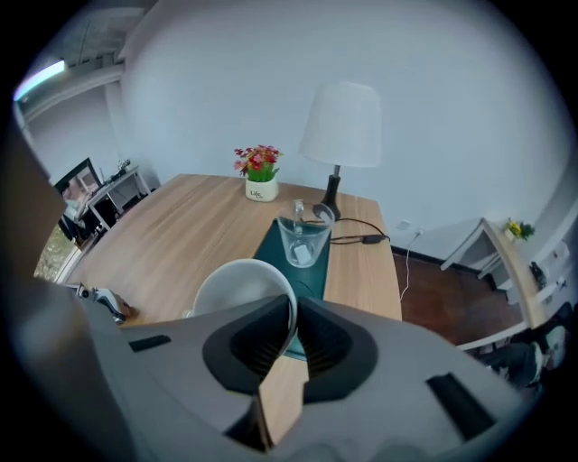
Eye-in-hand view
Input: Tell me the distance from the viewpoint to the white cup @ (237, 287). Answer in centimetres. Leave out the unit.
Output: 12
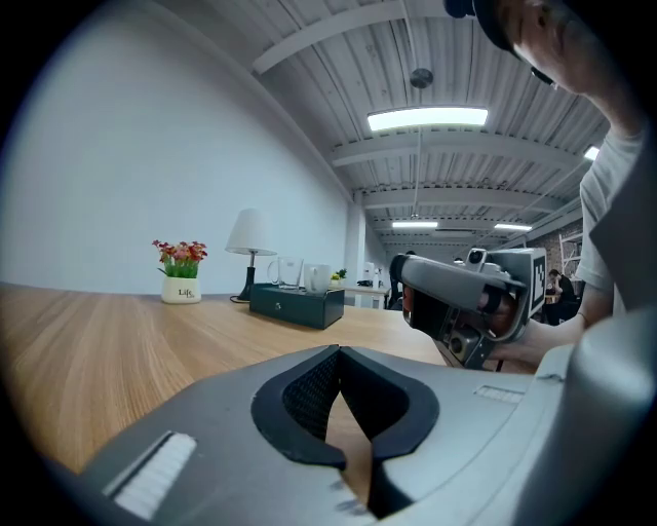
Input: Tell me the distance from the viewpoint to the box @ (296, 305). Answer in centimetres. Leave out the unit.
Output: 35
